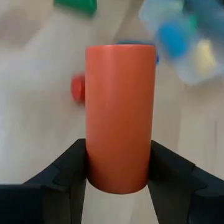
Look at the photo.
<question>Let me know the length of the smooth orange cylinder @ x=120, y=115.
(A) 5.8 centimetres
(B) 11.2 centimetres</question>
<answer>A</answer>
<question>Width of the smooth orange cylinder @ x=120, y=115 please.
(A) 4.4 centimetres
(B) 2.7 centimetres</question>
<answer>B</answer>
